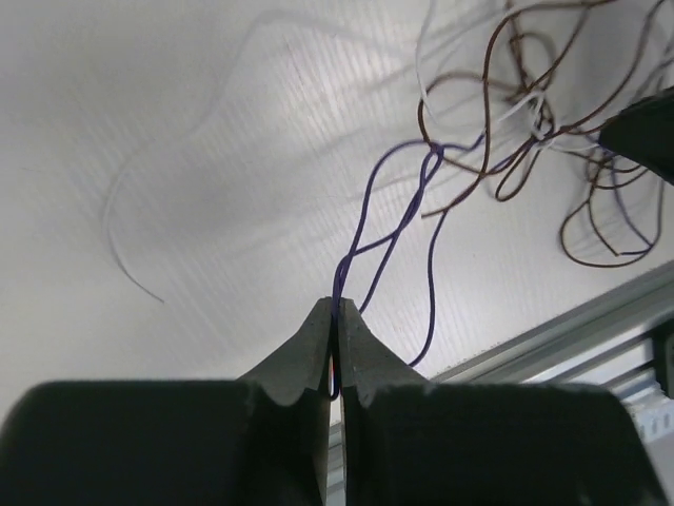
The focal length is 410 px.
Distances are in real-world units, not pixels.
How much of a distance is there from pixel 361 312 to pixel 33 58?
19.9 centimetres

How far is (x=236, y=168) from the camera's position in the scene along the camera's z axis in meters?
0.20

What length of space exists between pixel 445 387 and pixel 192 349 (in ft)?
0.74

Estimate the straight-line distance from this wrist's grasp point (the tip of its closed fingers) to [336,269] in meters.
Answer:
0.08

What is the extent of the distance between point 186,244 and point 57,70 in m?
0.09

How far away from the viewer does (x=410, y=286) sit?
0.799 ft

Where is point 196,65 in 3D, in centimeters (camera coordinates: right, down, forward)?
(-5.8, -9.0, 18.5)

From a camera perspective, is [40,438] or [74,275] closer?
[40,438]

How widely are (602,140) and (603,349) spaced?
163 millimetres

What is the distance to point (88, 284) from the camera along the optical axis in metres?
0.21

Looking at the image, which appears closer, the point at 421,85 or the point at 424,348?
the point at 421,85

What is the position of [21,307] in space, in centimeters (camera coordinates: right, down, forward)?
(-15.5, 2.1, 21.1)

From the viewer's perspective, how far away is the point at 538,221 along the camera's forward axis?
24.2cm

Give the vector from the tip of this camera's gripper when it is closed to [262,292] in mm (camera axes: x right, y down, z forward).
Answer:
(-34, -2, 80)

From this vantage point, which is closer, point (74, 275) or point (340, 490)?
point (74, 275)

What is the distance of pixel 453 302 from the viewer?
0.831ft

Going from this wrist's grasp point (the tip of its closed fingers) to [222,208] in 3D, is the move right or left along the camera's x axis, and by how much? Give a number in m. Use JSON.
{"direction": "left", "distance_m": 0.051}

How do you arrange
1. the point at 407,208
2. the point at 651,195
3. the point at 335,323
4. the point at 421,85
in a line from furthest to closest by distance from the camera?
the point at 651,195 > the point at 407,208 > the point at 421,85 > the point at 335,323

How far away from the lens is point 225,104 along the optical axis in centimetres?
19.2

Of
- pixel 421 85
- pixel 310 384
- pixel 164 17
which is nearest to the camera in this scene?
pixel 310 384

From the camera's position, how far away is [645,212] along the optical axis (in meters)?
0.25

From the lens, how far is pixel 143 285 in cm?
21.7

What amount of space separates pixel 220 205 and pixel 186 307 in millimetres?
61

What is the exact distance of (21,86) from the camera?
17.7 cm

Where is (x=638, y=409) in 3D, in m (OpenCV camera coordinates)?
(0.249, 0.113, 0.315)

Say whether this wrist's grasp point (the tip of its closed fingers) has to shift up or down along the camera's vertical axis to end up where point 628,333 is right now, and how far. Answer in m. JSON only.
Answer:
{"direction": "down", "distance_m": 0.032}

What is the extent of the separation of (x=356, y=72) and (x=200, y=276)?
131 mm
